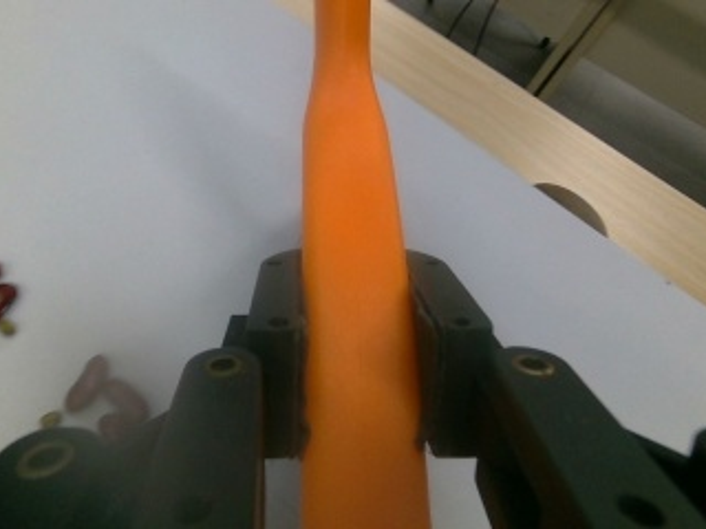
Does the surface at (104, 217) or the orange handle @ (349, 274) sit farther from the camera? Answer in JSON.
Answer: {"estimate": "surface at (104, 217)"}
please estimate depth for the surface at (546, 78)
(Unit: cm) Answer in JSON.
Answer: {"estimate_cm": 126.5}
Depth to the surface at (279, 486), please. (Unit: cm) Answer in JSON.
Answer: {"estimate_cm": 12.6}
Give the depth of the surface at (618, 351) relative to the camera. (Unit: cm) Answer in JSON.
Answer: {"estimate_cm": 19.7}
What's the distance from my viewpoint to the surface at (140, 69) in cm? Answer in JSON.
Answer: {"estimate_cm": 20.2}
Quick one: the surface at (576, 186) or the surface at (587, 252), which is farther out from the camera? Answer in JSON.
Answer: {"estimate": "surface at (576, 186)"}
